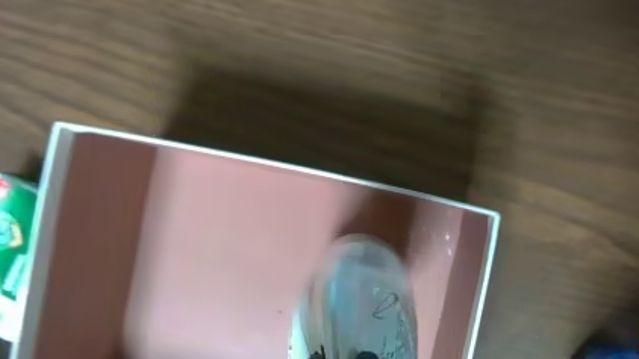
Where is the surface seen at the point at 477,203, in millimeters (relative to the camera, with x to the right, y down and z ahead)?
(91, 14, 276)

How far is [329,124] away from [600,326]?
0.192m

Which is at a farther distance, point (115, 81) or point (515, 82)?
point (115, 81)

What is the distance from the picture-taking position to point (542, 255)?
0.270m

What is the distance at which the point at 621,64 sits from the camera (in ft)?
0.883

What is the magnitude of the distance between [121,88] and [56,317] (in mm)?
143

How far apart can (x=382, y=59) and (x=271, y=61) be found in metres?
0.065

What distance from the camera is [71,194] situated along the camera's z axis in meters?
0.225

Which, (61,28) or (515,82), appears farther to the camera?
(61,28)

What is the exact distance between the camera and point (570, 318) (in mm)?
266

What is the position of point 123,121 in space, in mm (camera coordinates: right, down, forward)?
(-120, -35, 309)

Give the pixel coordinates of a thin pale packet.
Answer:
[362, 314]

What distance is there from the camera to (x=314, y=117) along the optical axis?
0.959 ft

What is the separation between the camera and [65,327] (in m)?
0.241

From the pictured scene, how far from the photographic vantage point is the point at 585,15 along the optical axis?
0.273 m

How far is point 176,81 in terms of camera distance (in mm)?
306

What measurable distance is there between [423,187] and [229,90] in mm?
128
